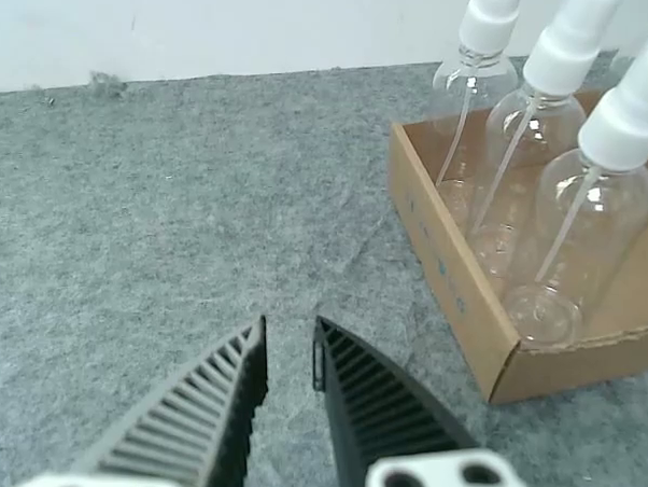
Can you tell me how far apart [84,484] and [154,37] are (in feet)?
1.492

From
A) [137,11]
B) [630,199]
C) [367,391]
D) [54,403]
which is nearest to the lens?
[367,391]

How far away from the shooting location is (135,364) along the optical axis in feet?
0.859

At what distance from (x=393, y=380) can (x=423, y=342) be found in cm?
17.9

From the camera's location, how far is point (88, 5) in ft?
1.410

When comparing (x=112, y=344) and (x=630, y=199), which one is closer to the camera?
(x=630, y=199)

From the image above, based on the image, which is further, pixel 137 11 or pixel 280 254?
pixel 137 11

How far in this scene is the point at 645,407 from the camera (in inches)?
9.06

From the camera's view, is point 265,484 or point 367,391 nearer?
point 367,391

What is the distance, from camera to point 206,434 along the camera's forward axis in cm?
8.6

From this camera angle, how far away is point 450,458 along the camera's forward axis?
0.237ft

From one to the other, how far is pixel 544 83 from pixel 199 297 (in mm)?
214

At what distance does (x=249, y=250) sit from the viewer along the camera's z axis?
12.49 inches

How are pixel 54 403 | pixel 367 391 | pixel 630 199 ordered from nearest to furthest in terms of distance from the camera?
1. pixel 367 391
2. pixel 630 199
3. pixel 54 403

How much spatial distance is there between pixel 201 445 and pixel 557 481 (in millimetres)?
191

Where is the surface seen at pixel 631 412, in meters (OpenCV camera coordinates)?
(0.145, 0.080, 0.230)

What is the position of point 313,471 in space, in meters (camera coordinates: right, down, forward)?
(-0.005, 0.108, 0.229)

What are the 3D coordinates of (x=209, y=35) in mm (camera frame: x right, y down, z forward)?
(-105, -191, 448)

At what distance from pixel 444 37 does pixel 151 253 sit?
33.4cm

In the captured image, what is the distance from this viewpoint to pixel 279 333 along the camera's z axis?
10.90 inches

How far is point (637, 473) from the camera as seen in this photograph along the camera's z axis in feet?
0.700

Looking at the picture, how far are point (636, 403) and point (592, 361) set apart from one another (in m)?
0.039

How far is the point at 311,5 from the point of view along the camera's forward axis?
1.422 ft
